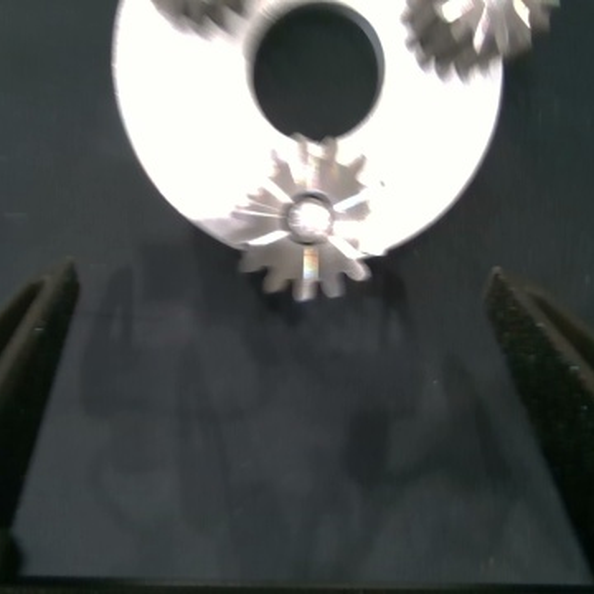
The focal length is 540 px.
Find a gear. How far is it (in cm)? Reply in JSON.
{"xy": [466, 32], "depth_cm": 16.8}
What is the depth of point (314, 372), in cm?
20.8
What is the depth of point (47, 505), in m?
0.205
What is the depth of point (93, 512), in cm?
20.7
